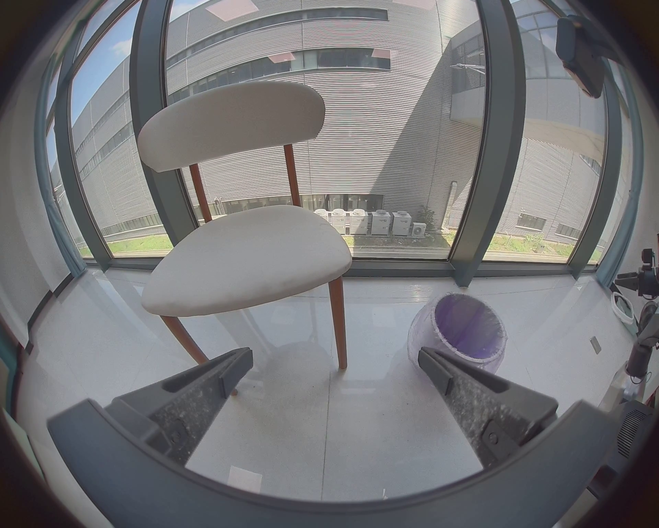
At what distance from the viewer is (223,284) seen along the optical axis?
237 millimetres

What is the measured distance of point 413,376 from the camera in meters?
0.498

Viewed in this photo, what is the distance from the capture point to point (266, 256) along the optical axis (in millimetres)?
287

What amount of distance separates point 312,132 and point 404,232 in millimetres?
626

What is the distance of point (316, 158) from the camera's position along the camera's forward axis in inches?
25.66

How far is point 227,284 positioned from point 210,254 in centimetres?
11.6

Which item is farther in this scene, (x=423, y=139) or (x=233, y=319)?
(x=233, y=319)

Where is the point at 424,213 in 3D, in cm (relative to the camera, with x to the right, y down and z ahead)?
(44.1, -24.1, 76.3)

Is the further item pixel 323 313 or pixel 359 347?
pixel 323 313

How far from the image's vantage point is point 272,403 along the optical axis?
44.9 centimetres

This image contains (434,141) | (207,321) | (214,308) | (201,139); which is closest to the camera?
(214,308)

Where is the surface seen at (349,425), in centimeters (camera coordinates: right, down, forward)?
(5.6, 45.2, 39.9)

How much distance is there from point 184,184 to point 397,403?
128.3 cm

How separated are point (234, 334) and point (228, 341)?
1.50 inches

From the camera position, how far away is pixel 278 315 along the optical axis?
2.360ft

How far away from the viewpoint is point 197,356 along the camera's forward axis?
0.323 metres

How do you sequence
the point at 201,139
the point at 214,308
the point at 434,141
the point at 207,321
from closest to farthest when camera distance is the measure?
the point at 214,308 → the point at 201,139 → the point at 434,141 → the point at 207,321

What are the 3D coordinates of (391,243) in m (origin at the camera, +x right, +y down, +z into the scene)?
(0.307, -0.109, 0.872)

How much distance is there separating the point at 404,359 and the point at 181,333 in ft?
2.131

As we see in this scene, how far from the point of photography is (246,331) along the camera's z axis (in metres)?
0.655

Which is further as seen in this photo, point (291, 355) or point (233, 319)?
point (233, 319)

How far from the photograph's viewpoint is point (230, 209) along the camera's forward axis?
0.798m

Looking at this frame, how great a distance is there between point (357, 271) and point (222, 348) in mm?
686
